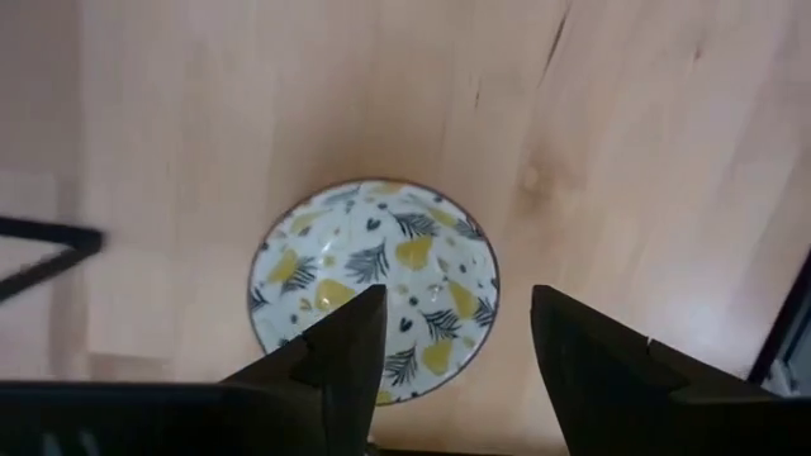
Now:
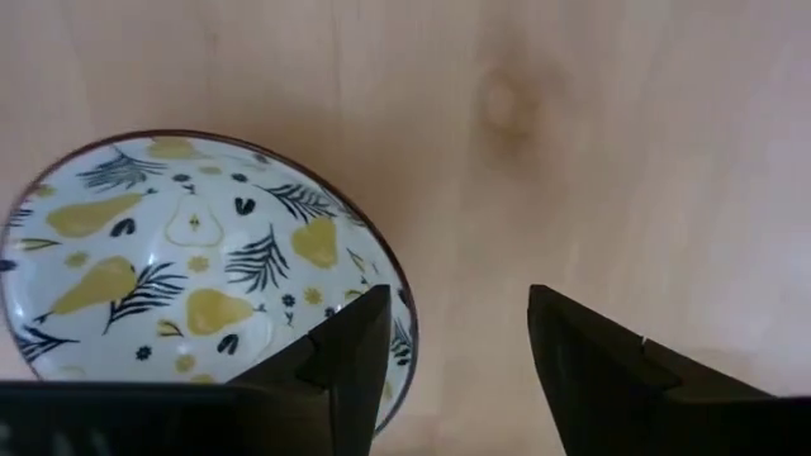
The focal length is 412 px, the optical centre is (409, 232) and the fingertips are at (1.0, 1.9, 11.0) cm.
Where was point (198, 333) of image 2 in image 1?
[320, 309]
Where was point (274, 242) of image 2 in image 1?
[383, 250]
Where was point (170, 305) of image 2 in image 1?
[307, 288]
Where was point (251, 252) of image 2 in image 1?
[365, 256]
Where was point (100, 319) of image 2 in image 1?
[278, 291]
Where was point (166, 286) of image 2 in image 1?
[307, 274]
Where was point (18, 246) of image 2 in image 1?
[274, 235]
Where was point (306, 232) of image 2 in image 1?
[408, 245]
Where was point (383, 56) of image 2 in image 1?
[471, 139]
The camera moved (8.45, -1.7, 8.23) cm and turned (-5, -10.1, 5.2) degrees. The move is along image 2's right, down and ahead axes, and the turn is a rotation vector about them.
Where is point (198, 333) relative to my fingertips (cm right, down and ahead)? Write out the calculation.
In image 1: (320, 309)
Lens distortion: small
With the camera's turn undone = (320, 309) rotated by (5, 10.1, -5.2) degrees = (400, 275)
Shift in x = 400 − 198 = 202 px
Pixels from centre = 400 − 409 = -9 px
Depth = (focal length × move right − pixels from centre × move ahead) ÷ shift = (412 × 8.45 − (-9) × 8.23) ÷ 202 = (3481.4 − (-74.07)) ÷ 202 = 3555.47 ÷ 202 = 17.6 cm
Right of the camera = (x − centre x) × depth ÷ focal length = (198 − 409) × 17.6 ÷ 412 = -9.0 cm
Down from the camera = (y − centre y) × depth ÷ focal length = (333 − 232) × 17.6 ÷ 412 = 4.3 cm
Offset = (right, down, depth) − fingertips = (-9.0, 4.3, 17.6) − (1.0, 1.9, 11.0) = (-10.0, 2.4, 6.6) cm
Is that point where the fingertips would close? no
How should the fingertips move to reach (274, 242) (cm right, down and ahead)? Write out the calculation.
In image 1: (383, 250)
Lens distortion: small
With the camera's turn undone = (383, 250) rotated by (5, 10.1, -5.2) degrees = (456, 213)
Shift in x = 456 − 274 = 182 px
Pixels from centre = 456 − 409 = 47 px
Depth = (focal length × move right − pixels from centre × move ahead) ÷ shift = (412 × 8.45 − 47 × 8.23) ÷ 182 = (3481.4 − 386.81) ÷ 182 = 3094.59 ÷ 182 = 17.0 cm
Right of the camera = (x − centre x) × depth ÷ focal length = (274 − 409) × 17.0 ÷ 412 = -5.6 cm
Down from the camera = (y − centre y) × depth ÷ focal length = (242 − 232) × 17.0 ÷ 412 = 0.4 cm
Offset = (right, down, depth) − fingertips = (-5.6, 0.4, 17.0) − (1.0, 1.9, 11.0) = (-6.6, -1.5, 6.0) cm
Is that point where the fingertips would close? no
